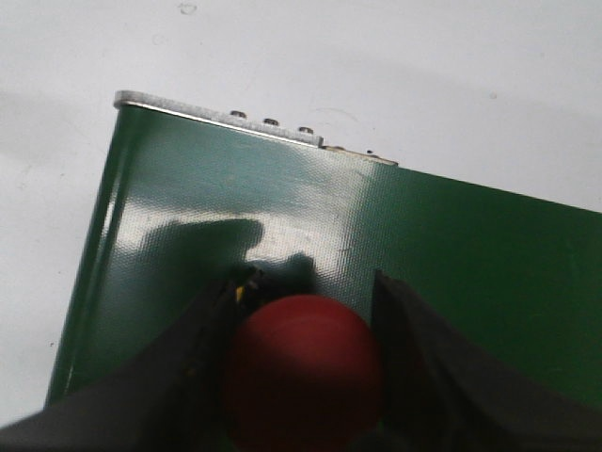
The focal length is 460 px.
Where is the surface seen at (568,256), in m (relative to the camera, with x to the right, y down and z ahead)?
(0.112, 0.022, 0.195)

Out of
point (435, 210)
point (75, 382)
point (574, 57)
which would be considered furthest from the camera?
point (574, 57)

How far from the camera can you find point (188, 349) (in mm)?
85

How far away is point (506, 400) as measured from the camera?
68 millimetres

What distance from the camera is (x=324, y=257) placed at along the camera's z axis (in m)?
0.18

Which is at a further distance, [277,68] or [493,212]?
[277,68]

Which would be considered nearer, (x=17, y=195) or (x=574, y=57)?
(x=17, y=195)

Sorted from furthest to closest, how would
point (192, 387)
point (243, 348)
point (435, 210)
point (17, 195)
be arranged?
point (17, 195), point (435, 210), point (243, 348), point (192, 387)

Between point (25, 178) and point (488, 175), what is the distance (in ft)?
0.81

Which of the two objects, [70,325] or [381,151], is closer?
[70,325]

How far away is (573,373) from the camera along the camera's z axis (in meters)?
0.19

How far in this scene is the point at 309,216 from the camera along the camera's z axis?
0.587 feet

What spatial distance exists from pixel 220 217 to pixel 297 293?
0.135ft

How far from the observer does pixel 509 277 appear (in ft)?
0.62

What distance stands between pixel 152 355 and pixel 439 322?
57 millimetres

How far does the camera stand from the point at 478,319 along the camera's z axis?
18.6 centimetres

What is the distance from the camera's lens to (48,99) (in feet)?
0.77

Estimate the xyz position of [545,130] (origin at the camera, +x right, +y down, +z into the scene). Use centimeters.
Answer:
(14.5, -4.5, 27.7)

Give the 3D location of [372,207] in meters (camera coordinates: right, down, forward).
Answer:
(0.028, 0.001, 0.183)

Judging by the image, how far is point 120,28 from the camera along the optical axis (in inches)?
9.55

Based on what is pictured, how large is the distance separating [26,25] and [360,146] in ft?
0.60

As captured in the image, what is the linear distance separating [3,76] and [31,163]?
0.150ft

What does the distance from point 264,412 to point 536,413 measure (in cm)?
5.7
